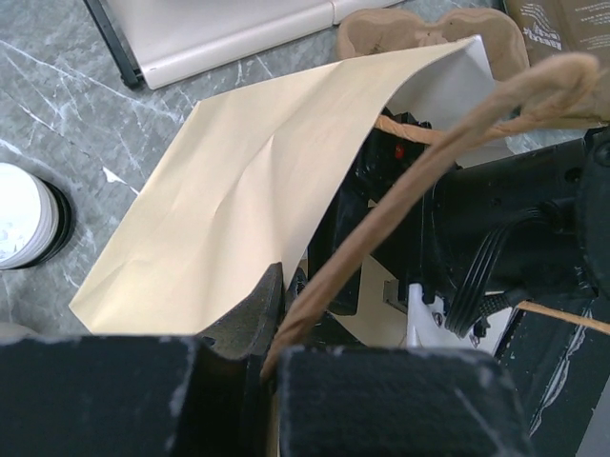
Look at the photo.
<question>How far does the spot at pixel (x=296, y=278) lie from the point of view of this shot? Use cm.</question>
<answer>Around 12.6 centimetres.</answer>
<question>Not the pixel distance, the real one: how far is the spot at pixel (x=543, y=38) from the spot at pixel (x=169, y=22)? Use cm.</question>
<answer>Around 43.8 centimetres.</answer>
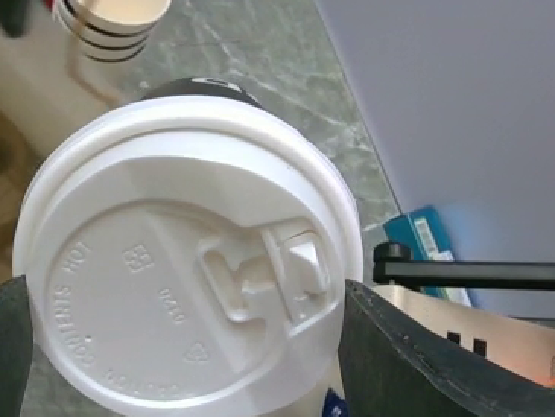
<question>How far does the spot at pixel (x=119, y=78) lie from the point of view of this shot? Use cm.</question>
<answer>Around 55.9 centimetres.</answer>
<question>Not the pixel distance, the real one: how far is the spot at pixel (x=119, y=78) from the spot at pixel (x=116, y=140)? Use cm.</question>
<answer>Around 45.7 centimetres.</answer>
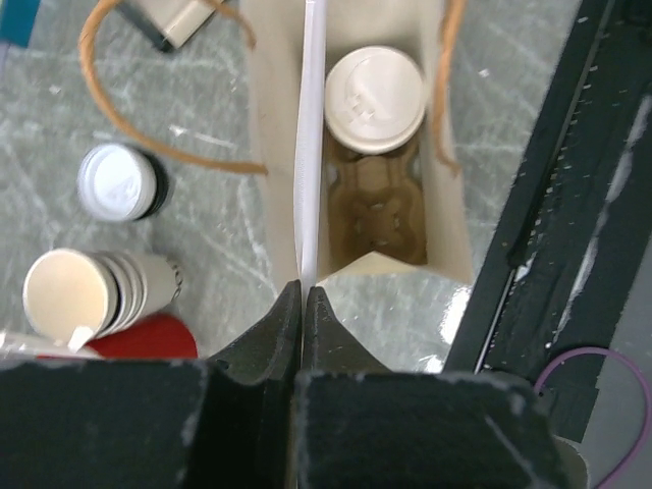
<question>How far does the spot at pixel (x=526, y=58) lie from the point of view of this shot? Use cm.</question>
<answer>Around 45.3 centimetres.</answer>
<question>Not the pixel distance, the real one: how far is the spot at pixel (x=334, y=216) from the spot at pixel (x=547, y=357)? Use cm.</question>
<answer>Around 29.0 centimetres.</answer>
